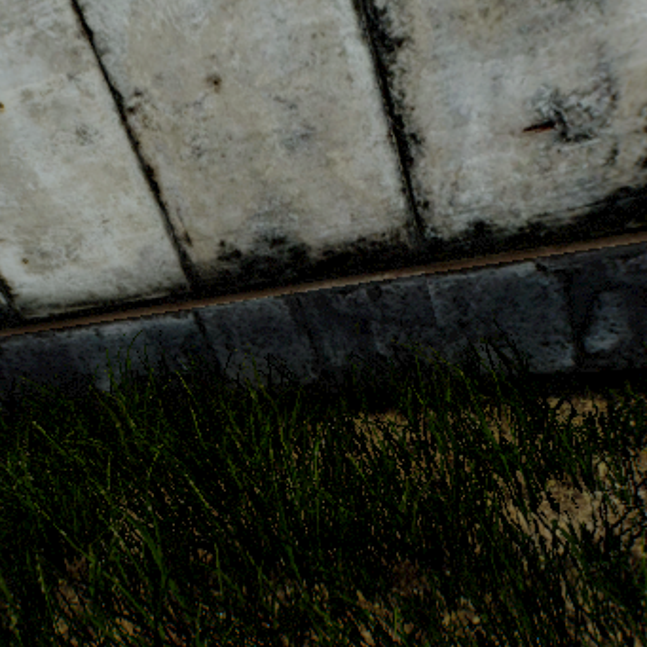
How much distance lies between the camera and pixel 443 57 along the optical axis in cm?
232

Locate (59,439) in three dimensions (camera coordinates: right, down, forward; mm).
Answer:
(-1396, 589, 3278)

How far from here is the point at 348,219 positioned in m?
2.81

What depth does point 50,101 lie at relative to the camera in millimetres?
2799

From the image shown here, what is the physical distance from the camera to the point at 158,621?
2.30 m

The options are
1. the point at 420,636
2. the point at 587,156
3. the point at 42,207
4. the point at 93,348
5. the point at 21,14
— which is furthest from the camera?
the point at 93,348

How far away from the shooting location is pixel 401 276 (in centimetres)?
288

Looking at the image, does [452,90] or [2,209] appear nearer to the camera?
[452,90]

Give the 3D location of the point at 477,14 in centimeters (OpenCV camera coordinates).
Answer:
(59, -119, 221)

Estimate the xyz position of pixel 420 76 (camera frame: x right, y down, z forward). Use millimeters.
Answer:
(395, -1017, 2384)

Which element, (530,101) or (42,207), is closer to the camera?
(530,101)

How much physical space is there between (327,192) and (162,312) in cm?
119

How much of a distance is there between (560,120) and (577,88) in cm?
14

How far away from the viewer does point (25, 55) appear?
8.84 ft

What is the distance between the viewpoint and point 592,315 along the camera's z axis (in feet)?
9.12

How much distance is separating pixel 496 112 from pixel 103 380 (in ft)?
8.87

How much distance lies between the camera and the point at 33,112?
9.36ft

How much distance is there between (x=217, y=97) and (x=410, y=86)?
2.83 feet

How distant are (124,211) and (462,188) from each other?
1691mm

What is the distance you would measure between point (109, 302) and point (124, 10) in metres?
1.59

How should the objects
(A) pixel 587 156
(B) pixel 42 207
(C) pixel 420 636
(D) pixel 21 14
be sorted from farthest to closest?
(B) pixel 42 207 → (D) pixel 21 14 → (A) pixel 587 156 → (C) pixel 420 636

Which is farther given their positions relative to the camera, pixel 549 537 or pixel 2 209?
pixel 2 209

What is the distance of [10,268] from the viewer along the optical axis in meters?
3.44
